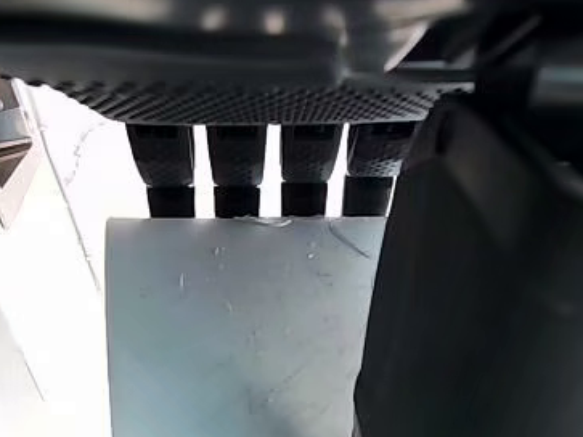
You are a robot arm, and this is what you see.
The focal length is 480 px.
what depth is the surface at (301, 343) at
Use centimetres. 10 cm
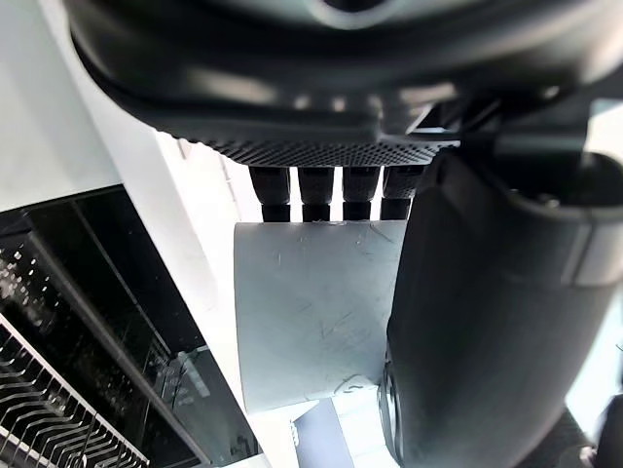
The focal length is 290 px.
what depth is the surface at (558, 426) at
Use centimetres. 6 cm
